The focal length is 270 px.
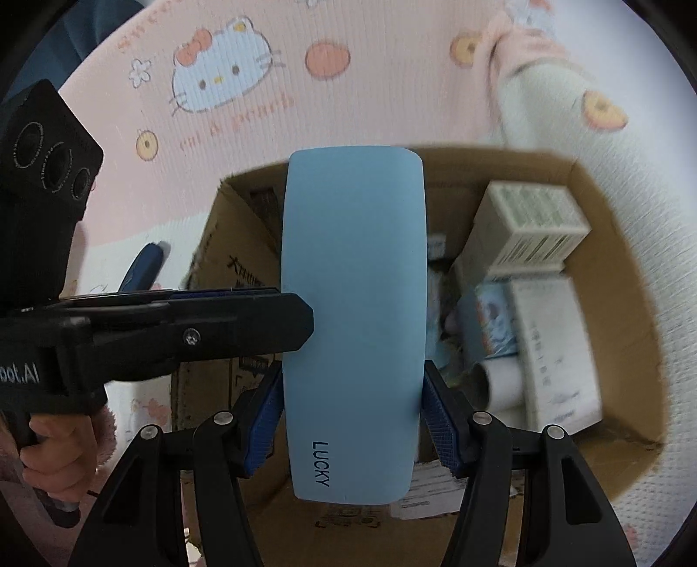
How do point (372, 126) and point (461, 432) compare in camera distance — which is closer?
point (461, 432)

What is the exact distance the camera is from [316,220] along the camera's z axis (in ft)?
0.34

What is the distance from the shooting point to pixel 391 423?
0.320ft

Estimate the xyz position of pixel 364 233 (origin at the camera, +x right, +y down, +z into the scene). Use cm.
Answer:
(0.6, -2.2, 10.1)

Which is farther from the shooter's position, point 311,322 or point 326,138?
point 326,138

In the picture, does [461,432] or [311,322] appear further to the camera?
[311,322]

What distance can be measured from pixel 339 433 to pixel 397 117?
0.43 m

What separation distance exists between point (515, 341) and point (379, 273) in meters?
0.20

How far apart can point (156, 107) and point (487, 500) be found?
1.835 ft

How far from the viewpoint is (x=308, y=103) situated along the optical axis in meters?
0.33

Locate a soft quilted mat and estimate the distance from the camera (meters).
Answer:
(244, 109), 0.323 meters

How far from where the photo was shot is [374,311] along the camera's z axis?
0.325ft

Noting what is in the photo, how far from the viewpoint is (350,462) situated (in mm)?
97

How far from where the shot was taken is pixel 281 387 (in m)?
0.10

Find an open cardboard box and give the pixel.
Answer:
(610, 332)

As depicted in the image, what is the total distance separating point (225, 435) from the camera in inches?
2.73

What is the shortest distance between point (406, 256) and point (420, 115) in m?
0.38

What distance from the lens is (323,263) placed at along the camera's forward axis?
0.10 m

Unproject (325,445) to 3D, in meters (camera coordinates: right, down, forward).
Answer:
(-0.010, 0.064, 0.099)
